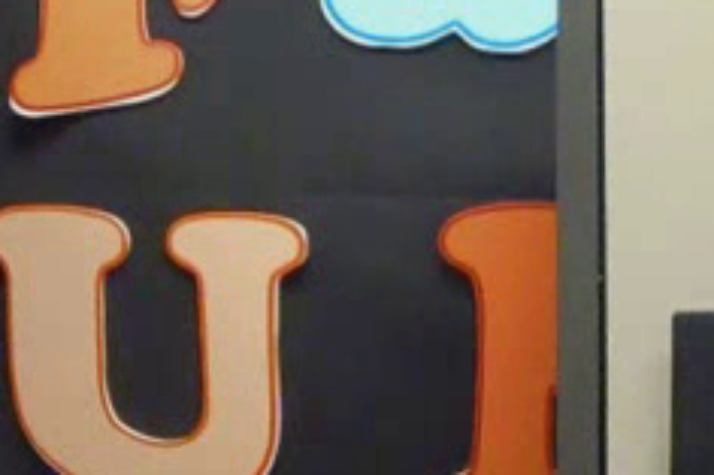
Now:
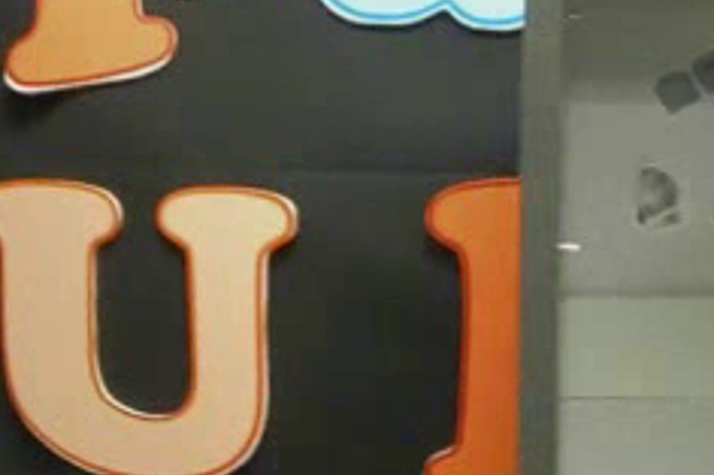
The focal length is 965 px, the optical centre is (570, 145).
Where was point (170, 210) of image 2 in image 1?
[179, 235]
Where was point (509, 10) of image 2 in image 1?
[524, 32]
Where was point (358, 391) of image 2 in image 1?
[372, 415]
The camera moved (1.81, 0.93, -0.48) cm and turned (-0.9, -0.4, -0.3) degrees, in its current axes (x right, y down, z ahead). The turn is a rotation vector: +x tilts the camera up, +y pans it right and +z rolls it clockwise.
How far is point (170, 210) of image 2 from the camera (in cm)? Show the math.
In image 1: (179, 235)
Lens distortion: too large to triangulate
Depth by eye ≈ 76.4 cm
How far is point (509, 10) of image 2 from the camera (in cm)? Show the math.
In image 1: (524, 32)
Lens distortion: too large to triangulate
Depth by eye ≈ 81.2 cm
